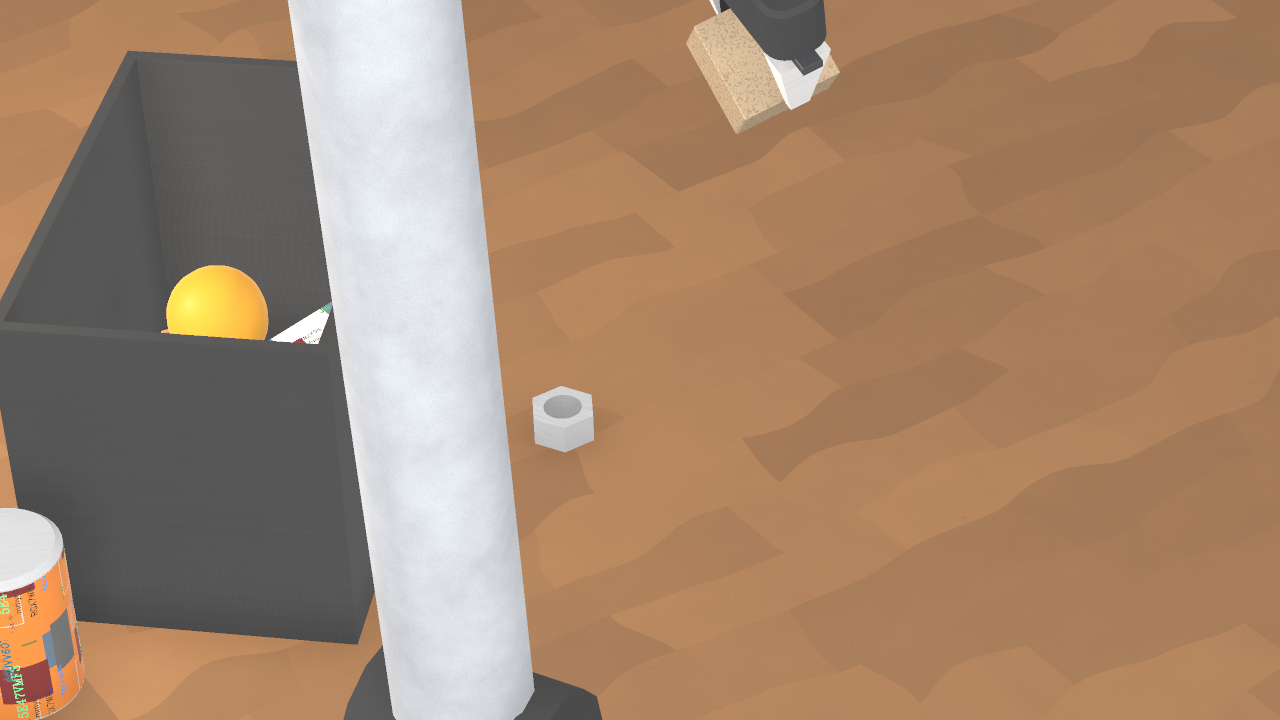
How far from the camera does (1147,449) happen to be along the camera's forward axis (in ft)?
6.99

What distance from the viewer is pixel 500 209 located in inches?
93.09

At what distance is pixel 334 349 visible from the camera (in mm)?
1882

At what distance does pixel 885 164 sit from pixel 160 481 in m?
0.68

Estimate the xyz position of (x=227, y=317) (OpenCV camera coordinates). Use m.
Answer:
(-0.258, -0.027, 2.079)

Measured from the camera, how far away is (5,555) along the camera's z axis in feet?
6.25

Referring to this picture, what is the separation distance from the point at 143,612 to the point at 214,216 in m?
0.31

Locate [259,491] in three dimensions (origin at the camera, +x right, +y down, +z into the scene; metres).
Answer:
(-0.222, 0.077, 1.938)

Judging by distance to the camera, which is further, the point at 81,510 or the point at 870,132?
the point at 870,132

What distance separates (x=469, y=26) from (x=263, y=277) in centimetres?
42.1

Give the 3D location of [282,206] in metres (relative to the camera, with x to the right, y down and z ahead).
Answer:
(-0.234, -0.101, 2.177)

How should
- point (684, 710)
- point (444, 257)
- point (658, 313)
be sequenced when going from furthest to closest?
point (658, 313) → point (684, 710) → point (444, 257)

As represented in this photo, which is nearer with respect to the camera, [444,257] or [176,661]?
[444,257]

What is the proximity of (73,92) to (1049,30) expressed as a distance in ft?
2.43

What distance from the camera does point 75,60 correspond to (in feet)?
8.32

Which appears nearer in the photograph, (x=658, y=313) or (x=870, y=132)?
(x=658, y=313)

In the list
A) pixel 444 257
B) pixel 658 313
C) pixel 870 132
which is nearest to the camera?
pixel 444 257

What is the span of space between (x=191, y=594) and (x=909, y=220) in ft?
2.04

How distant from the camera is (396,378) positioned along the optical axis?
1527mm

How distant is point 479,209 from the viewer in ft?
4.91

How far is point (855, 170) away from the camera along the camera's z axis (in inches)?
94.23

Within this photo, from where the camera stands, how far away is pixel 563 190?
2.38 meters

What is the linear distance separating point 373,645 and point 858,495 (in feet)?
1.07
